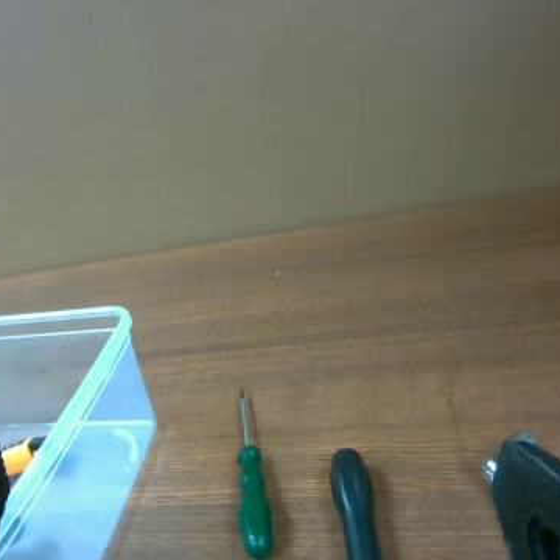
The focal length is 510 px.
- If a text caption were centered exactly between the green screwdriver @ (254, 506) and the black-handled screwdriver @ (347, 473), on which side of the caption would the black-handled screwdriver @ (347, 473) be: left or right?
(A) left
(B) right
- B
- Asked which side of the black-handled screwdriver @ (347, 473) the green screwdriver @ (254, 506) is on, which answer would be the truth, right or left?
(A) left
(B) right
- A
